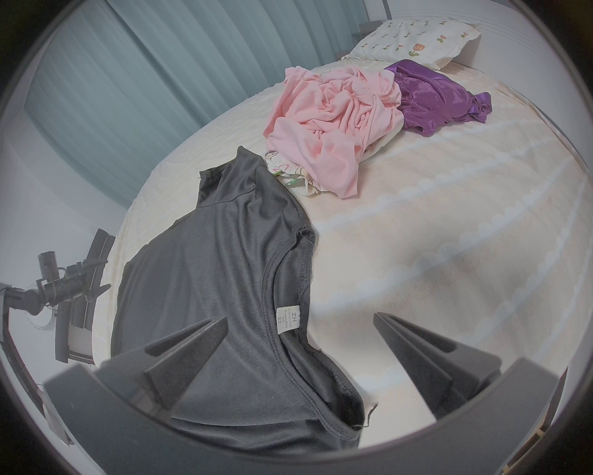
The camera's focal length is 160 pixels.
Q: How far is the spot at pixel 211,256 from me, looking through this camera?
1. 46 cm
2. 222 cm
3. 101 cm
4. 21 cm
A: 4
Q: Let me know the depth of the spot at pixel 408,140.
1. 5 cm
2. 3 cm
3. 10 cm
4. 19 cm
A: 4
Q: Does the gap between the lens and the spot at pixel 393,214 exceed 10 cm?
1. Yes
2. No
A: 1
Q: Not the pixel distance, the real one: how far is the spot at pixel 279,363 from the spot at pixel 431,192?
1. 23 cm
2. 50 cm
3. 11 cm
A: 1
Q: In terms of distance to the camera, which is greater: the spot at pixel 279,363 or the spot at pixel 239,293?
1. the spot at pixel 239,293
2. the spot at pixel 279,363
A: 1
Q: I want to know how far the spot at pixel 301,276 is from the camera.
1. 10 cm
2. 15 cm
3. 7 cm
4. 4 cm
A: 2
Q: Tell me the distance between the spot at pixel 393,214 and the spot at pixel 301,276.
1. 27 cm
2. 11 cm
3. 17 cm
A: 2
